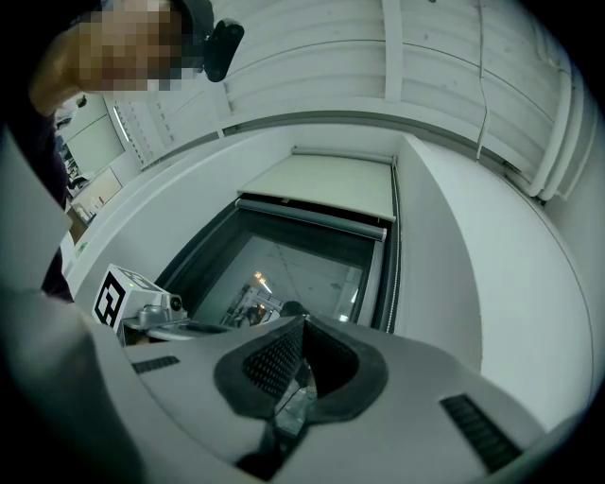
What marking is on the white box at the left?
A black-and-white square marker
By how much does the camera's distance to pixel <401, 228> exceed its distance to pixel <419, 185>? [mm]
About 106 millimetres.
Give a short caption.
Fisheye gripper view of a window recess
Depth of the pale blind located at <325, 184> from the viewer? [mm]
About 644 millimetres.
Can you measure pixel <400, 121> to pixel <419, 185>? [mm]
About 929 millimetres.
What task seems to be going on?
The gripper seems to be held up to a window, perhaps to work its covering.
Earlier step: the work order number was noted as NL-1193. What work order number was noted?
The work order number noted was NL-1193.
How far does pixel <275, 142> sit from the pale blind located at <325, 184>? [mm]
About 528 millimetres.
